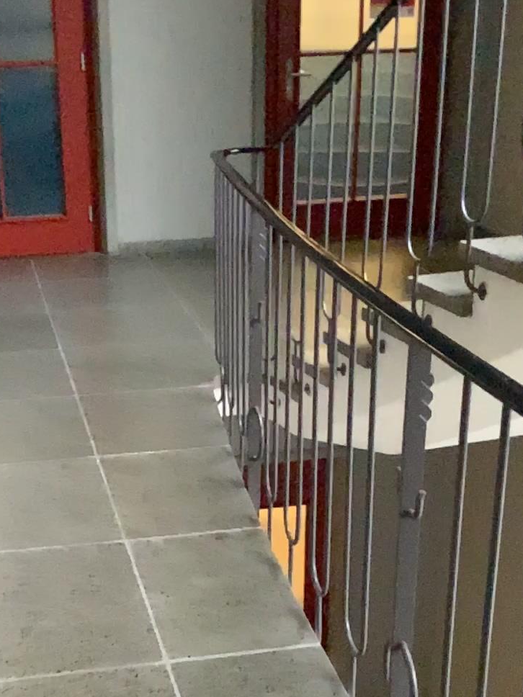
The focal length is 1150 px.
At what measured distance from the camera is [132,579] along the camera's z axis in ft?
9.91

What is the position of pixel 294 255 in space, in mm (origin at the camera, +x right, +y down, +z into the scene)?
(90, -260, 3277)

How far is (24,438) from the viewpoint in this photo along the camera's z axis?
13.1 ft

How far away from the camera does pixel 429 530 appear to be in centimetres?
207

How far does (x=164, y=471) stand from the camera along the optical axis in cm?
374

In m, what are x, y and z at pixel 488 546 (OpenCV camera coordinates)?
(0.35, 0.31, 1.79)

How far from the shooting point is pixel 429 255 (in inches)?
135

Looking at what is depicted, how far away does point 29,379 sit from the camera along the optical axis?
4.65 meters

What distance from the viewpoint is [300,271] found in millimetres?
3290

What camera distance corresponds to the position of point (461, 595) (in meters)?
1.89

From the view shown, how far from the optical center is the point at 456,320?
341cm

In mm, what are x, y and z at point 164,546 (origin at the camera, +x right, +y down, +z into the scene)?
(-273, 562, 3214)
